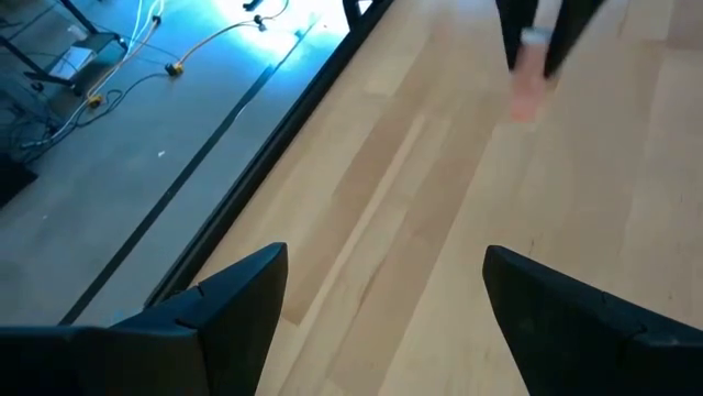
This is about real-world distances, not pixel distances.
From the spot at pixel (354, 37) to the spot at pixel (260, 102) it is 1.6 meters.
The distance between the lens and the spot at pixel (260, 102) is 2.0 meters.
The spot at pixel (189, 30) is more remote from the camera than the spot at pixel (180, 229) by 1.1 meters.
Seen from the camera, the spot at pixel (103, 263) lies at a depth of 1.7 meters.
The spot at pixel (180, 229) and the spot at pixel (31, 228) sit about 1.0 meters from each other.
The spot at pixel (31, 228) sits 2.0 meters from the camera.
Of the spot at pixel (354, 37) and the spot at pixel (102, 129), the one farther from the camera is the spot at pixel (102, 129).
